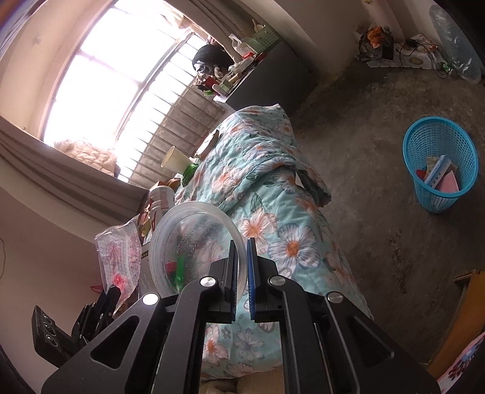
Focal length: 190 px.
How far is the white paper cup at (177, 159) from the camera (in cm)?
55.3
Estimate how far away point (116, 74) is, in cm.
155.1
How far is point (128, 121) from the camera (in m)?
1.927
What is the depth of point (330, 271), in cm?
17.7
